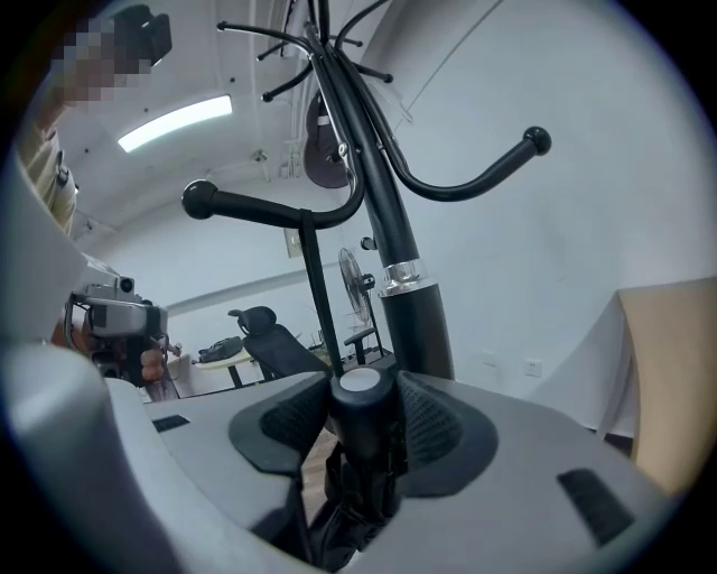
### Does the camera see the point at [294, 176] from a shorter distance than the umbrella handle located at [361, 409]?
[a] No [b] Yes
[a] No

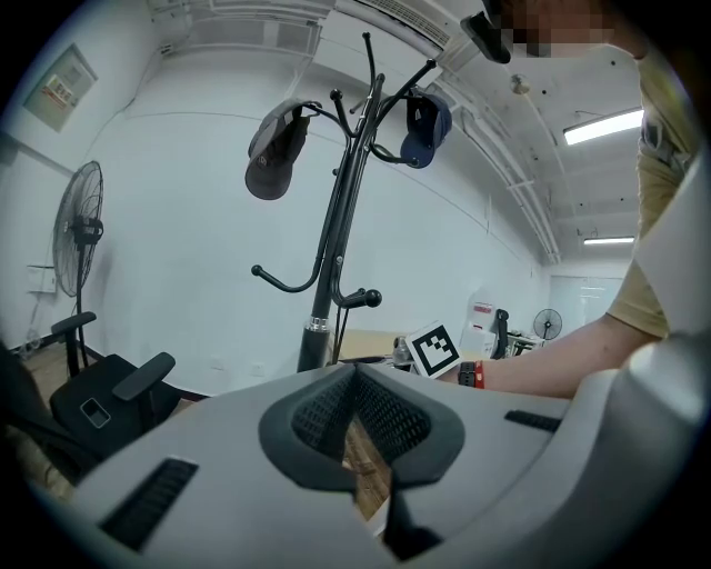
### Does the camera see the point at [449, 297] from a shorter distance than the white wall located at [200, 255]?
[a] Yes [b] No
[b] No

